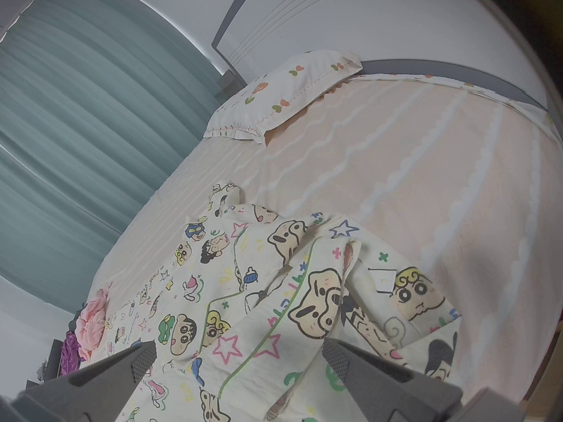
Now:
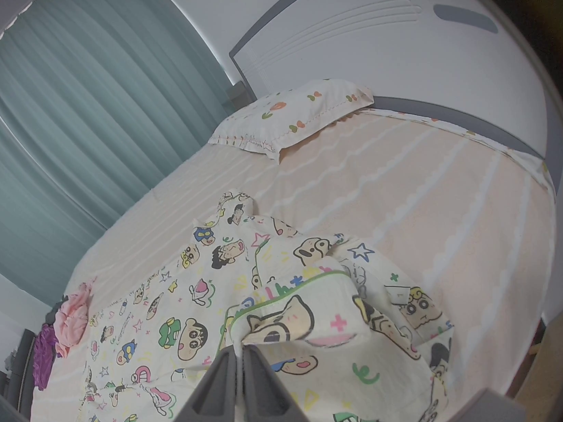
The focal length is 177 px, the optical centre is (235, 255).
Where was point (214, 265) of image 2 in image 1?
[202, 260]
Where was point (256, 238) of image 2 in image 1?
[234, 228]
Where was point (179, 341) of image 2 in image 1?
[172, 336]
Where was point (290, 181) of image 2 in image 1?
[276, 163]
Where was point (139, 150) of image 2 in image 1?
[139, 155]
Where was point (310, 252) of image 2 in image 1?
[284, 237]
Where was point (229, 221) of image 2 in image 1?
[216, 214]
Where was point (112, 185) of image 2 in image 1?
[119, 192]
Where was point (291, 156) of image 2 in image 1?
[278, 137]
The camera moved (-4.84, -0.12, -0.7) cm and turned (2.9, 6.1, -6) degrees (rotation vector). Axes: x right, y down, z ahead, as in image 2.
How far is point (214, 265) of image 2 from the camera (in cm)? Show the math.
Match in image 1: (202, 260)
Lens distortion: small
With the camera's turn undone = (202, 260) rotated by (-2.9, -6.1, 6) degrees = (181, 265)
Shift in x = 181 - 214 = -33 px
Pixels from centre = 181 - 235 = -54 px
Depth = (focal length * move right - pixels from centre * move ahead) / shift = (177 * (-4.84) - (-54) * (-0.7)) / (-33) = (-856.68 - 37.8) / (-33) = -894.48 / (-33) = 27.1 cm
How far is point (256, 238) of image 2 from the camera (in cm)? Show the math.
Match in image 1: (234, 228)
Lens distortion: small
With the camera's turn undone = (234, 228) rotated by (-2.9, -6.1, 6) degrees = (218, 236)
Shift in x = 218 - 256 = -38 px
Pixels from centre = 218 - 235 = -17 px
Depth = (focal length * move right - pixels from centre * move ahead) / shift = (177 * (-4.84) - (-17) * (-0.7)) / (-38) = (-856.68 - 11.9) / (-38) = -868.58 / (-38) = 22.9 cm
